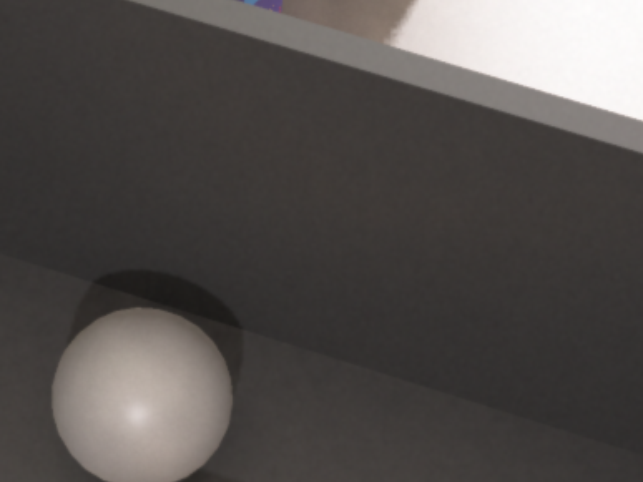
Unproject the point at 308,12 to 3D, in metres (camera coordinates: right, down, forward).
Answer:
(-0.005, -0.084, 0.810)

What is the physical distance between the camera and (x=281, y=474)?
715mm

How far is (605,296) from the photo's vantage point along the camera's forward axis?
654 millimetres

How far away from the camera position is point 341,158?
0.633 meters

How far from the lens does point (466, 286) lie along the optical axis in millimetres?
673

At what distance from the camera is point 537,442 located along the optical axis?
0.729 metres

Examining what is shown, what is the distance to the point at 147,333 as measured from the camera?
0.674m

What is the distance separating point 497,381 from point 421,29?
0.511ft

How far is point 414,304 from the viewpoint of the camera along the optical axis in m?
0.691

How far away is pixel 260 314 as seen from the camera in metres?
0.727

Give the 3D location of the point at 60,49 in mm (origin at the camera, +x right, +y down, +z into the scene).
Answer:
(-74, -55, 628)

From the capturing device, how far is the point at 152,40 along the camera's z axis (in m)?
0.611

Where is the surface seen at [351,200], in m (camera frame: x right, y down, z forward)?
(0.009, -0.012, 0.651)
